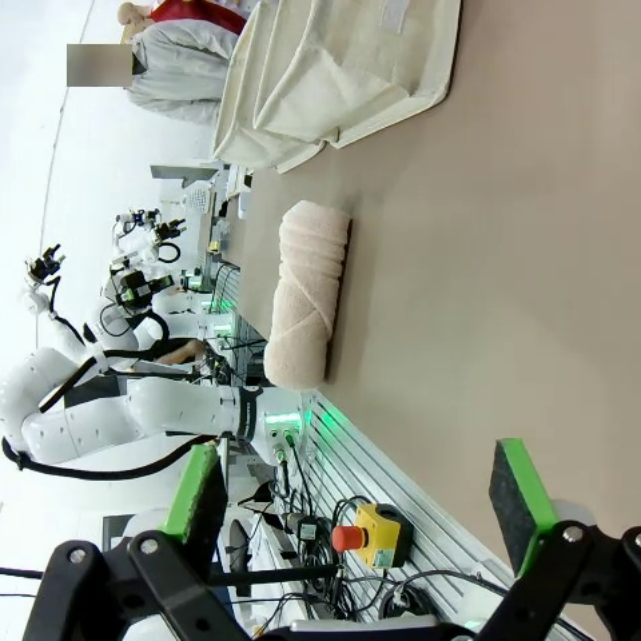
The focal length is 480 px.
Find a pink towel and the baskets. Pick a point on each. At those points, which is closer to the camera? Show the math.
Pink towel: pixel (305, 295), depth ≈ 53.7 cm
Baskets: pixel (339, 68), depth ≈ 34.7 cm
Depths: 34.7 < 53.7
Answer: baskets
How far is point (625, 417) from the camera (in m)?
0.216
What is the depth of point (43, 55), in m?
4.090
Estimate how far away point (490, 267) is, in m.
0.322
